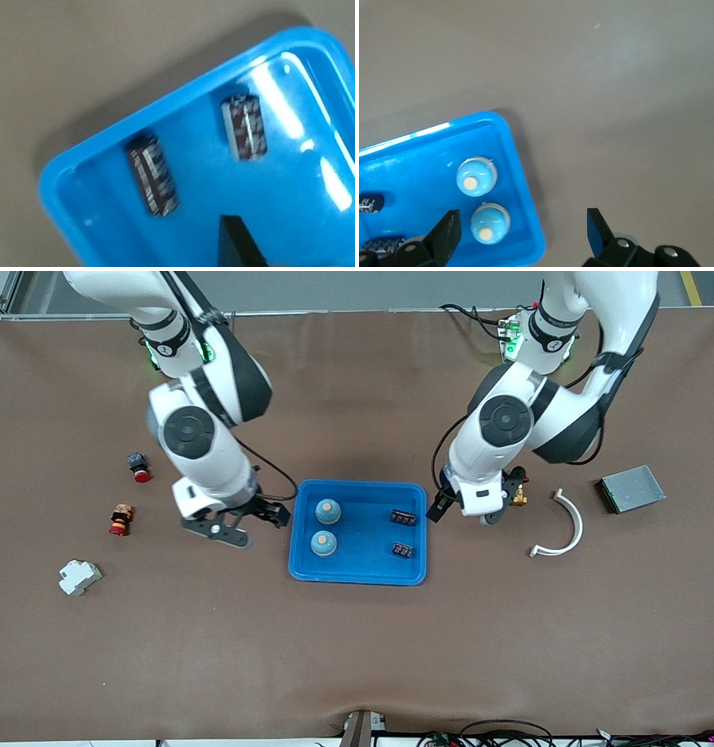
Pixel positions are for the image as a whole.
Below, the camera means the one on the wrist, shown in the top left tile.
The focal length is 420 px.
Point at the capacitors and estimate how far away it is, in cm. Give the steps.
Location: (152, 175)
Endpoints: (137, 180), (168, 169)
Span in the image = √((168 − 137)² + (180 − 169)²) = 33 px
True span ≈ 2.7 cm
Distance from the camera = focal length × true span ÷ span in the image = 420 × 2.7 ÷ 33 = 34.4 cm
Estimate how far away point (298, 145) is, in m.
0.349
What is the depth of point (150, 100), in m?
0.349
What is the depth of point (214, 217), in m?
0.370
